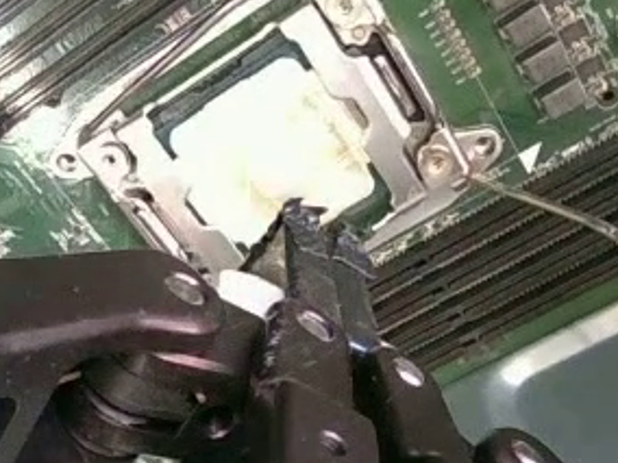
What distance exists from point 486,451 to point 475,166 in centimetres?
12.4

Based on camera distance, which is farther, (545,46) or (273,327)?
(545,46)

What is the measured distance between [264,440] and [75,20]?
0.492 ft

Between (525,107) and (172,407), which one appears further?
(525,107)

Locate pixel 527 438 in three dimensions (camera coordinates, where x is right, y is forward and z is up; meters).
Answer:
(0.031, 0.123, -0.029)

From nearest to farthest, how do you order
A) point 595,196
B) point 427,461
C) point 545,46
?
point 427,461 → point 545,46 → point 595,196

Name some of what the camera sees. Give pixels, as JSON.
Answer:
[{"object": "thin wire locking lever", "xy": [586, 220]}]

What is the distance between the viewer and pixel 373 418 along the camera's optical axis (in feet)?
0.379

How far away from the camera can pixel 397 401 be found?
0.381 ft

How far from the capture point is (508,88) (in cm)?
22.4

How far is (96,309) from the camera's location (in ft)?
0.319

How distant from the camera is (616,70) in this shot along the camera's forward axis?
0.224 m

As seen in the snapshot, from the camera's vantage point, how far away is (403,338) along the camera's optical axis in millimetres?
252

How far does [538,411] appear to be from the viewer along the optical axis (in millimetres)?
239

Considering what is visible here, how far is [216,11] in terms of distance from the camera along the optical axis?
212 mm

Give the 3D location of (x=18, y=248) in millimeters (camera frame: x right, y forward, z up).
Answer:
(-81, 238, -5)

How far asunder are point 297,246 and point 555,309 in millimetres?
125

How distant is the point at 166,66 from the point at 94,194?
4.1 centimetres
